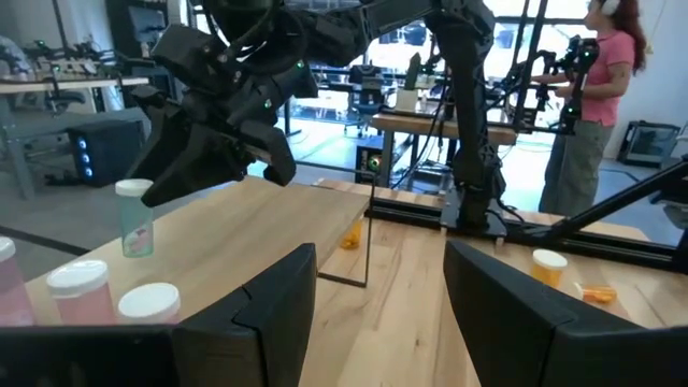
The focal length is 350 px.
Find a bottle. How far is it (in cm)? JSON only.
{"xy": [15, 302], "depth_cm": 21.0}
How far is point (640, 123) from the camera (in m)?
3.682
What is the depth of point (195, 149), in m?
0.279
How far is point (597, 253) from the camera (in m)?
0.632
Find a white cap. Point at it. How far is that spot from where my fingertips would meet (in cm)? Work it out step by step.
Where the fingertips would meet: pixel (379, 257), depth: about 11.0 cm
White cap: pixel (148, 305), depth: about 16.1 cm
Ahead = object depth - fingertip depth = 16.1 - 11.0 = 5.1 cm
Right of the fingertips: about -10.3 cm
Down from the fingertips: about 3.2 cm
Total distance = sqrt(ahead^2 + right^2 + down^2) = sqrt(5.1^2 + (-10.3)^2 + 3.2^2) = 11.9 cm
